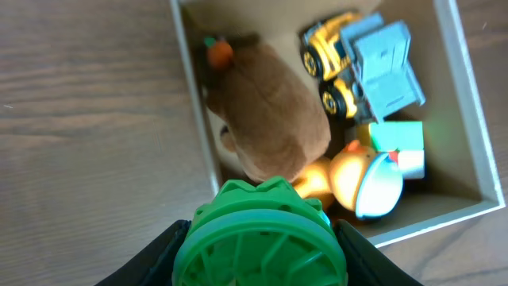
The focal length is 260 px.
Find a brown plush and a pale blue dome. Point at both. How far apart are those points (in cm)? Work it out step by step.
Brown plush: pixel (270, 119), depth: about 16.7 cm
Pale blue dome: pixel (381, 189), depth: about 17.7 cm
Difference in the image plane: about 9.1 cm
Depth difference = 17.7 - 16.7 = 1.0 cm
Straight-line distance = sqrt(difference in the image plane^2 + depth difference^2) = sqrt(9.1^2 + 1.0^2) = 9.2 cm
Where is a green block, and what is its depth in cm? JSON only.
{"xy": [397, 135], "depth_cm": 21.6}
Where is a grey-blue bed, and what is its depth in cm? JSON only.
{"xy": [365, 67], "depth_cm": 19.2}
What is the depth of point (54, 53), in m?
0.237
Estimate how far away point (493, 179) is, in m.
0.171
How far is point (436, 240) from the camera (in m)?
0.278
